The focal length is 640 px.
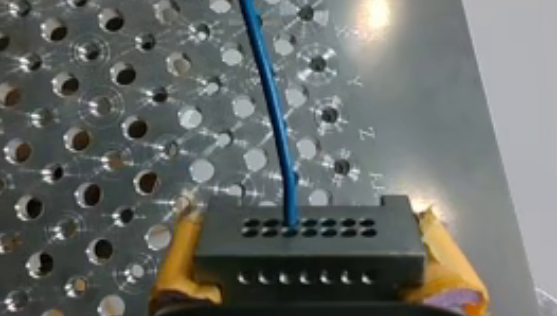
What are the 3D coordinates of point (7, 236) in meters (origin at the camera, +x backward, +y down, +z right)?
(-0.223, 0.027, -0.093)

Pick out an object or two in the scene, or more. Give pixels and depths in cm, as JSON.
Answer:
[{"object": "black connector", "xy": [310, 247], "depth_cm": 11.8}]

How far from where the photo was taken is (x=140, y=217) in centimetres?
22.8

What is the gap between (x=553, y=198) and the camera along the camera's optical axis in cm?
25.4

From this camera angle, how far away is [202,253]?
11.8 centimetres

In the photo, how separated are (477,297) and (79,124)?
0.525 ft

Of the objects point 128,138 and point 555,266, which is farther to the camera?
point 555,266

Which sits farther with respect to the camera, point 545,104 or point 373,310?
point 545,104

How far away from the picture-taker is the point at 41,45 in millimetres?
230

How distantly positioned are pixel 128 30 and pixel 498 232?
0.157m

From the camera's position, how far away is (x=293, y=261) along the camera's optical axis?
11.6cm

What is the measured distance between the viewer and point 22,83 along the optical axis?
22.8 cm

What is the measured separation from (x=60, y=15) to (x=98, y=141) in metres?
0.047

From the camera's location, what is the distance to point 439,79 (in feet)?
0.799

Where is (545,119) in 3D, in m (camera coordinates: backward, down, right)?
(-0.255, -0.015, 0.108)

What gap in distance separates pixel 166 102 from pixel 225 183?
0.036m

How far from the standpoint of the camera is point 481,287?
118 millimetres

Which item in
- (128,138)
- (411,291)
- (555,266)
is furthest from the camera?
(555,266)
